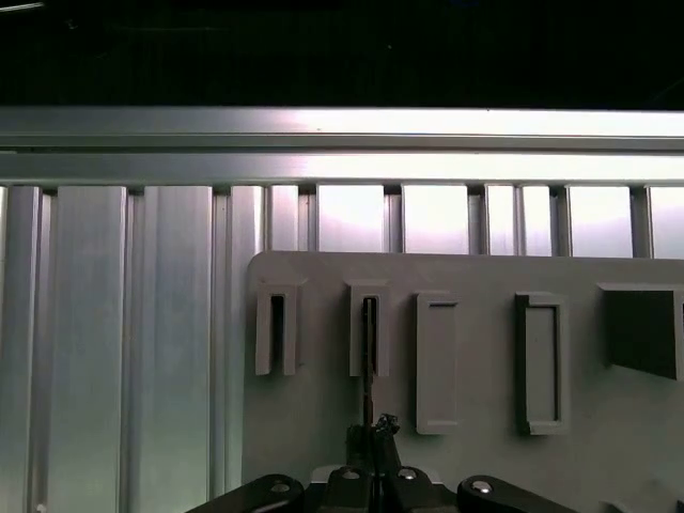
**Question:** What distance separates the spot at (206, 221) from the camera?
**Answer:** approximately 19.4 cm

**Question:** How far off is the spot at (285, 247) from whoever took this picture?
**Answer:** approximately 19.4 cm

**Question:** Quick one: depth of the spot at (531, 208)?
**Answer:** approximately 20.0 cm

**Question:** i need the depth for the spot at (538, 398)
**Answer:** approximately 17.9 cm

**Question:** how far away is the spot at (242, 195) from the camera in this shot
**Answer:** approximately 19.5 cm

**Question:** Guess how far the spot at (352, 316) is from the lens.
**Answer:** approximately 17.6 cm

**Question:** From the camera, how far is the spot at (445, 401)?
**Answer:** approximately 17.8 cm

